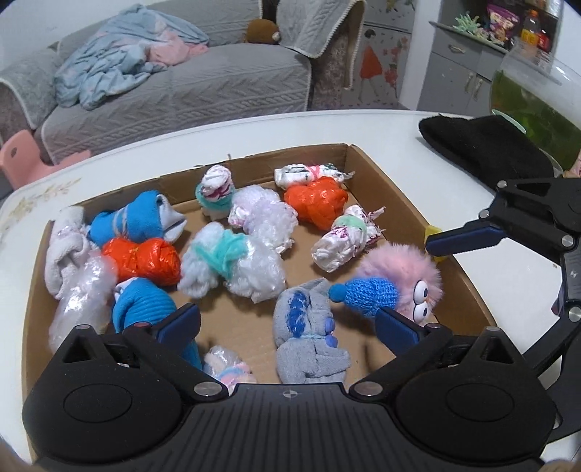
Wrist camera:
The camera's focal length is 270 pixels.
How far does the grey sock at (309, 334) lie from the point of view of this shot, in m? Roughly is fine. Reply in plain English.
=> From where the picture was taken, the grey sock at (309, 334) is about 0.17 m away.
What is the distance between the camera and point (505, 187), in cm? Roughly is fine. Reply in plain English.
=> Measured from the camera, point (505, 187) is 14 cm away.
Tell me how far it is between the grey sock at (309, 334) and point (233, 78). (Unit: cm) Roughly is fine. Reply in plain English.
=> In the real scene, the grey sock at (309, 334) and point (233, 78) are separated by 102 cm, point to point.
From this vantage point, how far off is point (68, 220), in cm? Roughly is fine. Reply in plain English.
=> The depth of point (68, 220) is 19 cm.
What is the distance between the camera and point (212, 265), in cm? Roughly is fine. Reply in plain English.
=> Measured from the camera, point (212, 265) is 20 cm away.
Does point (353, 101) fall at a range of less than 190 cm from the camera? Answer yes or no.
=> yes
